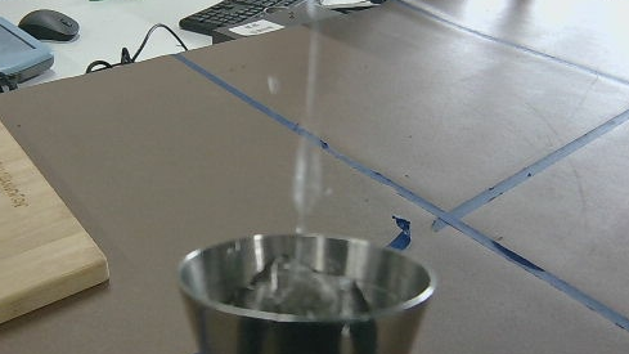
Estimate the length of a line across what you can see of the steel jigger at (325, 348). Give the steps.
Real span ~ 4.9 cm
Endpoints: (198, 348), (410, 348)
Span in pixels = 410 - 198 = 212 px
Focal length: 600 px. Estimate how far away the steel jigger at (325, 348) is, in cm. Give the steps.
Distance = focal length * real span / span in pixels = 600 * 4.9 / 212 = 13.9 cm
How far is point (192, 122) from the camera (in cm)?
57.3
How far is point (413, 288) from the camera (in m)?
0.153
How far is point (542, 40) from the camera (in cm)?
81.9
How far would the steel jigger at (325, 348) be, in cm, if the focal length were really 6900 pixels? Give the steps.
Distance = focal length * real span / span in pixels = 6900 * 4.9 / 212 = 159.5 cm
